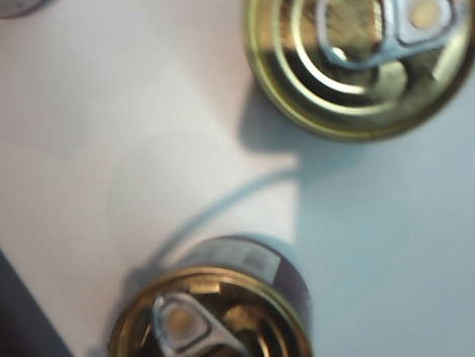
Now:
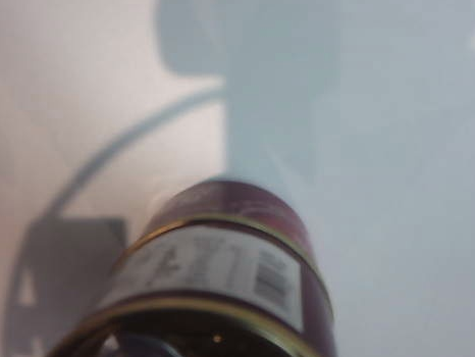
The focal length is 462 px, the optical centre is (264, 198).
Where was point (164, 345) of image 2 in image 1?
moved
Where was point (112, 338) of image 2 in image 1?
moved
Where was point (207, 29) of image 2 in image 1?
out of view
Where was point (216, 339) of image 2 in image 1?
moved
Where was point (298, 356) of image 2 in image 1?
moved
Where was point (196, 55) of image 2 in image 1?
out of view
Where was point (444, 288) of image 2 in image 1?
out of view
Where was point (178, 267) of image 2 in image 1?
moved
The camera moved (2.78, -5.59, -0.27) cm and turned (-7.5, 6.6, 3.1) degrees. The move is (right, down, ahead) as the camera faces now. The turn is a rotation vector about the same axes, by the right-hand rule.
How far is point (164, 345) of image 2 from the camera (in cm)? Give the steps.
Match in image 1: it moved, so can't triangulate
Depth ≈ 7.5 cm
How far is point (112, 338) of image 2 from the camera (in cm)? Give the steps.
Match in image 1: it moved, so can't triangulate
Depth ≈ 7.5 cm
